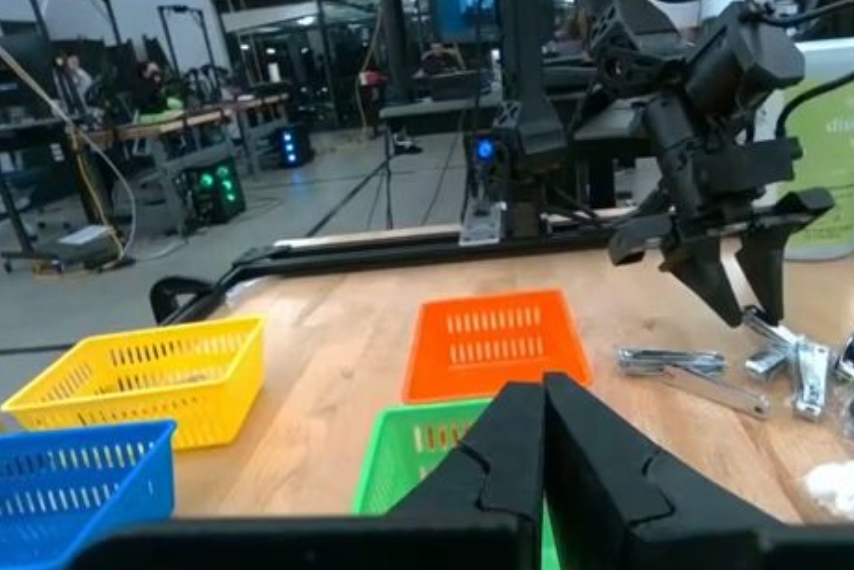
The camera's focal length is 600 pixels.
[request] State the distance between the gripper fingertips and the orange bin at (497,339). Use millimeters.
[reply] My estimate: 379 mm.
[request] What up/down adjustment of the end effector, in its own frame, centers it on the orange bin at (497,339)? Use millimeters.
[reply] It's 150 mm down in the gripper's frame.
